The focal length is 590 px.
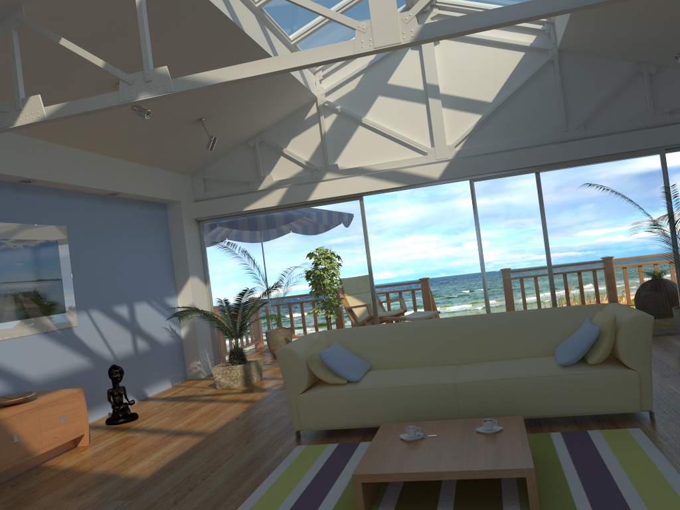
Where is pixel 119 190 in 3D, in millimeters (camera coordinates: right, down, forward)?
(-2270, -659, 6055)

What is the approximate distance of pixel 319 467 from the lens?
343 cm

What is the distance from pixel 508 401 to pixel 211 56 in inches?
147

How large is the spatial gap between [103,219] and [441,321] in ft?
12.0

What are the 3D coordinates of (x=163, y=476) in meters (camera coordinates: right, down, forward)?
(-1.10, 1.38, 3.66)

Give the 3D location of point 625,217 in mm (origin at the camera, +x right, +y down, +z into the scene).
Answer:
(3112, -408, 6410)

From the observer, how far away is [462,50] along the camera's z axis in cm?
683

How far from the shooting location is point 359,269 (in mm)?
7178

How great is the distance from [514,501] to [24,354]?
4.03m

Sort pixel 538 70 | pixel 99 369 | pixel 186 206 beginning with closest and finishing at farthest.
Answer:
pixel 99 369
pixel 538 70
pixel 186 206

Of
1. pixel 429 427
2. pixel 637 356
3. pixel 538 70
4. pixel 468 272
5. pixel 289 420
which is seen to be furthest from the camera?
pixel 468 272

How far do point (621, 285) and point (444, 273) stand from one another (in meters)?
6.99

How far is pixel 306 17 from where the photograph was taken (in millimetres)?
5973

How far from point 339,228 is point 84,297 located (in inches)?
118

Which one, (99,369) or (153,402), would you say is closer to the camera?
(99,369)

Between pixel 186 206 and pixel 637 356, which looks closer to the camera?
pixel 637 356

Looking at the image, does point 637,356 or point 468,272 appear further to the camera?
point 468,272

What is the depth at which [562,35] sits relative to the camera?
6.11 m

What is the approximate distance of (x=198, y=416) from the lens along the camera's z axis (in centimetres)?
519

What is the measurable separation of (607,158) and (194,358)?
532 cm

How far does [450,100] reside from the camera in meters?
6.87

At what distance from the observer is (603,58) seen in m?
6.47

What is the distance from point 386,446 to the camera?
302 centimetres
